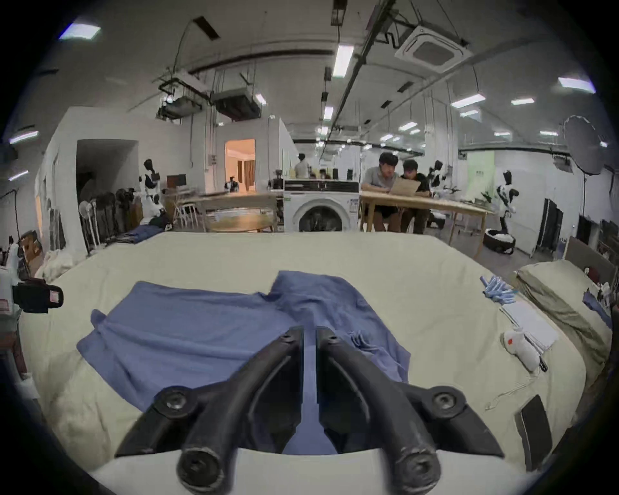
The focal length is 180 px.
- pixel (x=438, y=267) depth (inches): 21.7
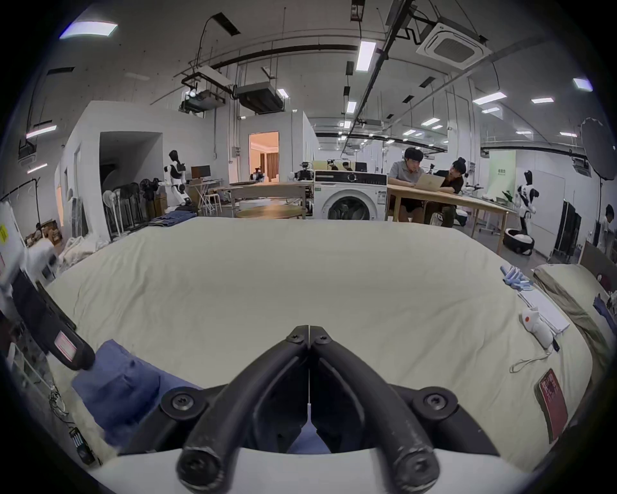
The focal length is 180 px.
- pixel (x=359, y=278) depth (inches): 16.8
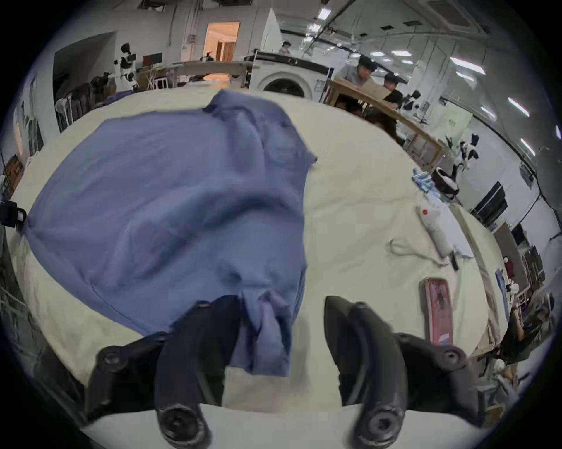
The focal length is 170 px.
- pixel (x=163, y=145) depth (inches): 8.5
